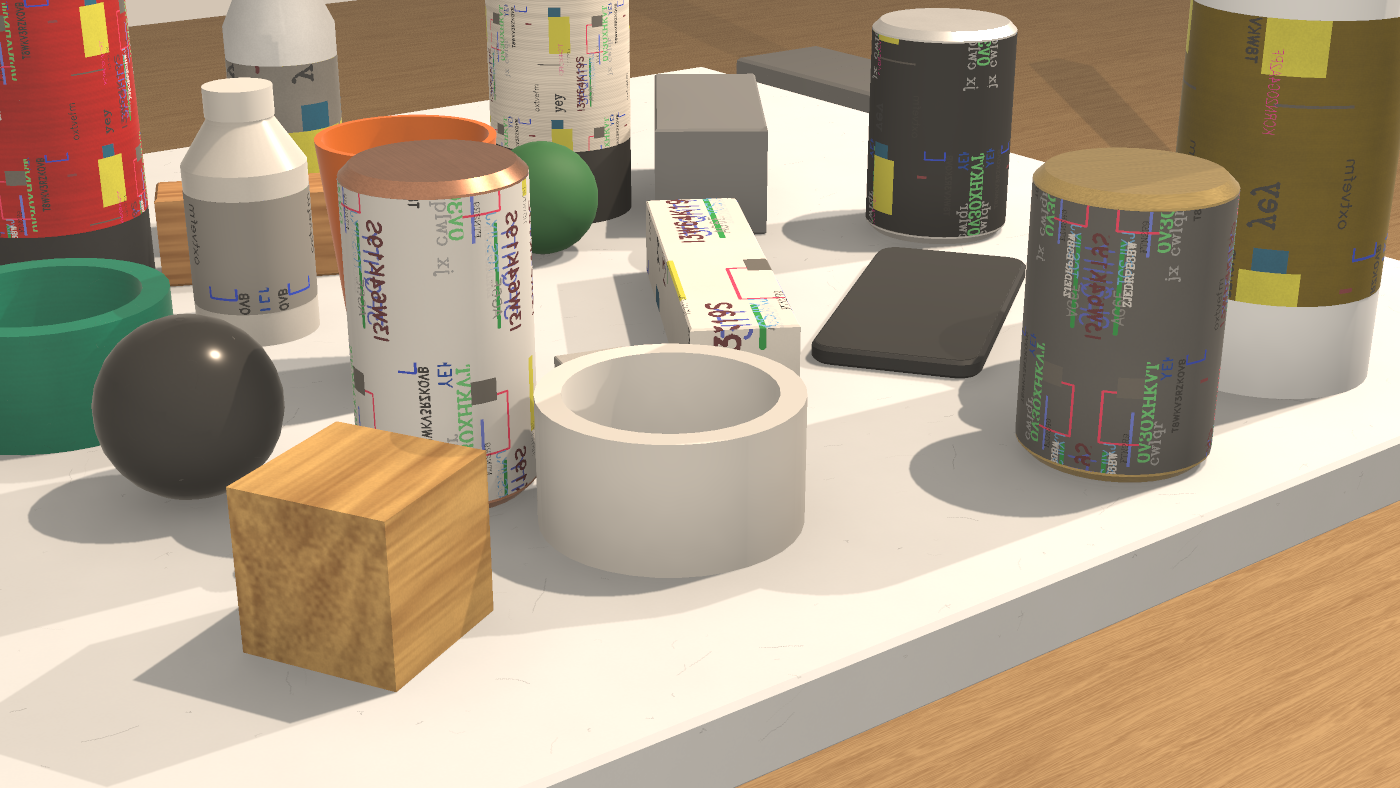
Relative to the camera, the can @ (940, 124) is deeper than the bottle @ (250, 216) by 13.7 cm.
The distance between the camera and the point at (1047, 52) comes out to 478.6 cm.
Looking at the point at (612, 395) and the point at (35, 80), what sits nearer the lens is the point at (612, 395).
